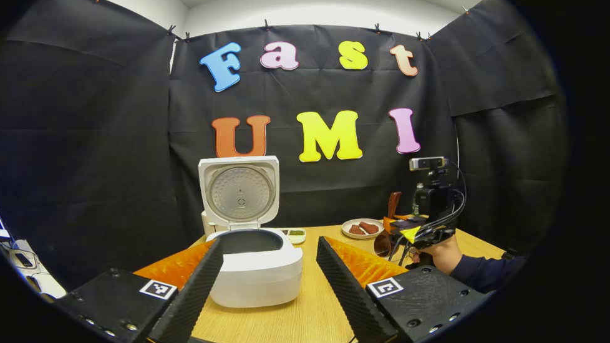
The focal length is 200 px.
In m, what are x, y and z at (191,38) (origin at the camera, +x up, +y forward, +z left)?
(0.939, 0.808, 0.679)

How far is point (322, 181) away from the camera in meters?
1.019

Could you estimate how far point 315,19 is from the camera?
1.011m

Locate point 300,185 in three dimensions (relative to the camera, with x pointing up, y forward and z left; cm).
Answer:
(-8.2, 101.2, 2.0)

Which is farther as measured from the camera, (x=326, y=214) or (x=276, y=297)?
(x=326, y=214)

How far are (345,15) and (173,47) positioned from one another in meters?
1.223

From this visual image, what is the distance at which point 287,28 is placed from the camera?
0.904 metres

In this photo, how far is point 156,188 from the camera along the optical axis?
76.5 cm

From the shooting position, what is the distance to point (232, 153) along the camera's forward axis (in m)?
0.954

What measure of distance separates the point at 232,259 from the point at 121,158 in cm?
71.5

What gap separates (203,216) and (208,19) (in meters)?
1.957

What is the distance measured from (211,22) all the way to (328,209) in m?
2.002

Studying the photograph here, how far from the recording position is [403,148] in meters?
1.031

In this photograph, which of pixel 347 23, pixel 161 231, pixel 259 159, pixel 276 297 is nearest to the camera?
pixel 276 297

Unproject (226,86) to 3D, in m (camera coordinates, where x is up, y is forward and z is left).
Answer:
(0.517, 0.908, 0.414)

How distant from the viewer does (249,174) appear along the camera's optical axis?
51.4 centimetres

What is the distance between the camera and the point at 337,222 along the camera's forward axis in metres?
1.032

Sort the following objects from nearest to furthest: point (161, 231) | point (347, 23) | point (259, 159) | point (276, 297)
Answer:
point (276, 297) → point (259, 159) → point (161, 231) → point (347, 23)

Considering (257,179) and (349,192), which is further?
(349,192)

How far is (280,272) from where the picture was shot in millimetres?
330

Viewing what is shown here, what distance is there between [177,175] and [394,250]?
3.376ft

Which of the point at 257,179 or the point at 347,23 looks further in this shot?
the point at 347,23

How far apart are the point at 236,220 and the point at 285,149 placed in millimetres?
554
